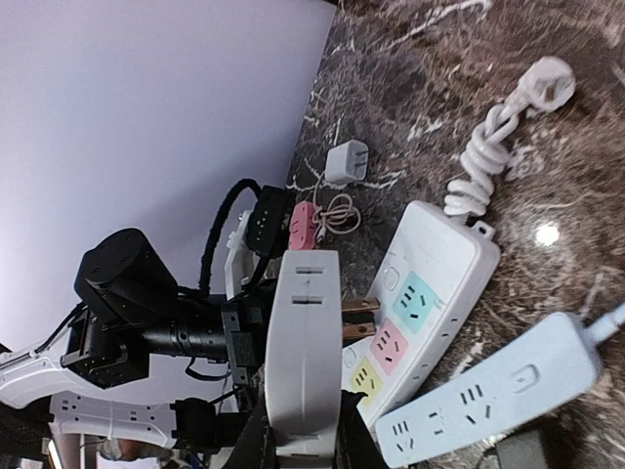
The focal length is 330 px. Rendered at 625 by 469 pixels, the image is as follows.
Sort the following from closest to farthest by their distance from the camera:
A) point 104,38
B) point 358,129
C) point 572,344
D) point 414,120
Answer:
1. point 572,344
2. point 414,120
3. point 358,129
4. point 104,38

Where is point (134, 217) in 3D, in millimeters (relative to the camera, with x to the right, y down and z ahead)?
(-295, -31, 533)

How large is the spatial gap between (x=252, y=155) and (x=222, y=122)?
0.080m

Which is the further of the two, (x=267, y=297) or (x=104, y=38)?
(x=104, y=38)

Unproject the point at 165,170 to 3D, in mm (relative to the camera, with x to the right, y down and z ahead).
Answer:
(-234, -110, 528)

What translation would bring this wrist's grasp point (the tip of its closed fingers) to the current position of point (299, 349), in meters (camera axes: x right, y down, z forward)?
(-0.001, -0.027, -0.023)

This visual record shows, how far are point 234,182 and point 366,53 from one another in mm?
314

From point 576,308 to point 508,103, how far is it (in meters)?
0.137

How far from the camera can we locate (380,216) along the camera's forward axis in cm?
32.1

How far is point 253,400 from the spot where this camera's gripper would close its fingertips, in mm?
514

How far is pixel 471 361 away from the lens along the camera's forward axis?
20.0 cm

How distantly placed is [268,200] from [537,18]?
9.90 inches

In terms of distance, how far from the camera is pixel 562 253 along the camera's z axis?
15.3 centimetres

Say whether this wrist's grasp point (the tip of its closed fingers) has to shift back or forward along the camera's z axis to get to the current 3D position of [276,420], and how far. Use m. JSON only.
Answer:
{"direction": "back", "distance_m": 0.024}

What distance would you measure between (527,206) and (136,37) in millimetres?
576

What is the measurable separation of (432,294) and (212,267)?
466 millimetres

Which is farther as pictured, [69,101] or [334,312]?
[69,101]

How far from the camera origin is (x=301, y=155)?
51.8cm

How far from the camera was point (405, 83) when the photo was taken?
30.6cm

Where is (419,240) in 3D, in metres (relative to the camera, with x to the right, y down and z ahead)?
(0.082, 0.004, 0.227)

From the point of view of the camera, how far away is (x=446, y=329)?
0.204 m

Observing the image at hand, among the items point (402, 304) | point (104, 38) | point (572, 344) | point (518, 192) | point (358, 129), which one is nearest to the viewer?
point (572, 344)

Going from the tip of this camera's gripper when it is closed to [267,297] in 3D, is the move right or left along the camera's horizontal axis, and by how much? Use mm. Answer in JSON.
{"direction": "left", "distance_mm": 26}

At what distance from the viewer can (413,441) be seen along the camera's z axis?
0.641ft

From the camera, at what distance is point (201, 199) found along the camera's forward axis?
0.567 m

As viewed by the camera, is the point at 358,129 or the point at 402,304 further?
the point at 358,129

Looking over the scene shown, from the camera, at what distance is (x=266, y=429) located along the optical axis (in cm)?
7.2
